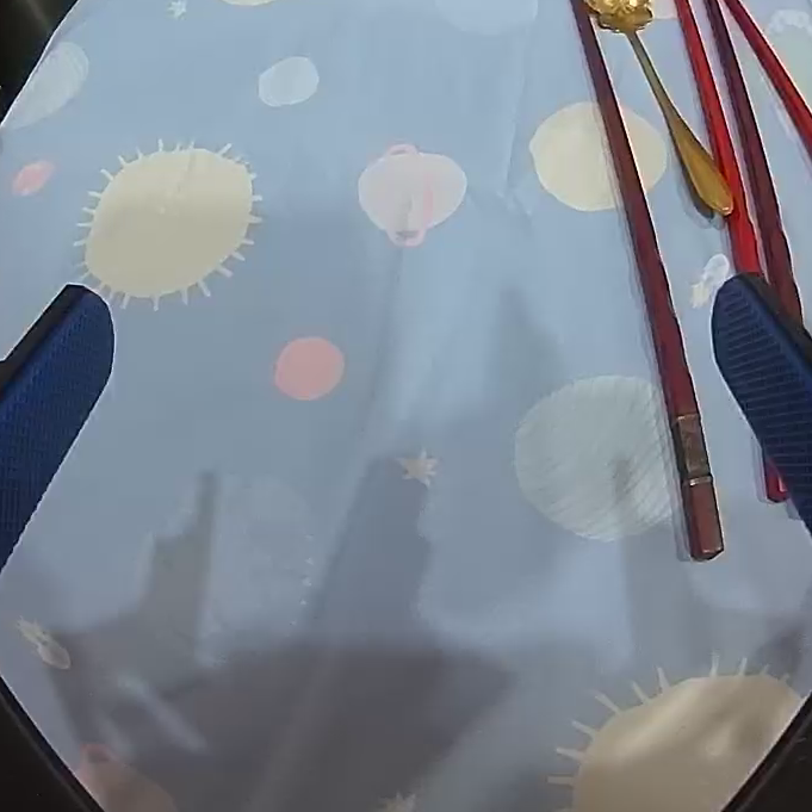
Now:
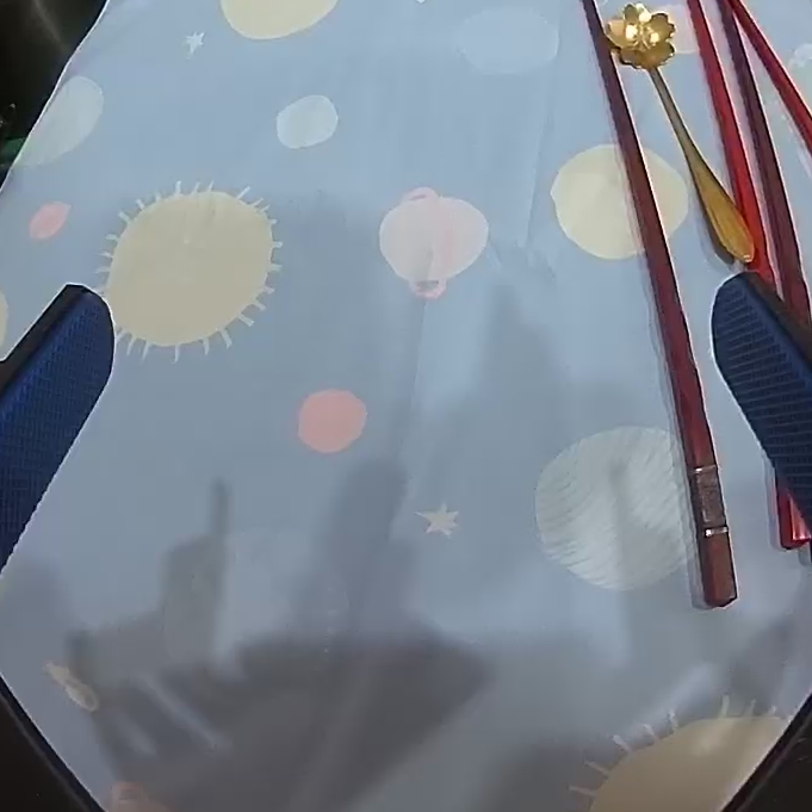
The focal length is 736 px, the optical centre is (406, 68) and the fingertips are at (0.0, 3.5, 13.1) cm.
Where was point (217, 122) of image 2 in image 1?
[199, 83]
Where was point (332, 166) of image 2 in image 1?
[313, 124]
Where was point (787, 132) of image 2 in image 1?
[766, 94]
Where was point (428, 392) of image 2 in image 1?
[407, 340]
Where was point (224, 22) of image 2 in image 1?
out of view
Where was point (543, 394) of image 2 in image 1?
[522, 342]
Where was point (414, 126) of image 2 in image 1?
[395, 86]
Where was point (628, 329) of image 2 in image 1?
[606, 278]
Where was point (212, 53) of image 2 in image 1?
[196, 18]
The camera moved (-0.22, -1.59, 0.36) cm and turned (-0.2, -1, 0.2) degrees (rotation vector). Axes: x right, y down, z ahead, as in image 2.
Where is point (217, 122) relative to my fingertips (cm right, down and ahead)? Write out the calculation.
Same point in image 1: (199, 83)
Lens distortion: small
Without the rotation = (199, 83) rotated by (0.2, 1, -0.2) degrees = (213, 81)
Shift in y = 81 - 122 = -41 px
Pixels from centre = 81 - 68 = 13 px
Depth = (focal length * move down - pixels from centre * move ahead) / shift = (736 * (-1.59) - 13 * 0.36) / (-41) = (-1170.24 - 4.68) / (-41) = -1174.92 / (-41) = 28.7 cm
Right of the camera ~ -7.6 cm
Down from the camera ~ 2.1 cm
Offset = (right, down, depth) - fingertips = (-7.6, 2.1, 28.7) - (0.0, 3.5, 13.1) = (-7.6, -1.4, 15.6) cm
If I closed now, would that point be between the fingertips? no
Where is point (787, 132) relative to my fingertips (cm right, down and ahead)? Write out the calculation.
Same point in image 1: (766, 94)
Lens distortion: too large to triangulate
Estimated depth ~ 24.3 cm
Right of the camera ~ 14.0 cm
Down from the camera ~ 2.4 cm
Offset = (right, down, depth) - fingertips = (14.0, 2.4, 24.3) - (0.0, 3.5, 13.1) = (14.0, -1.1, 11.2) cm
If I closed now, would that point be between the fingertips? no
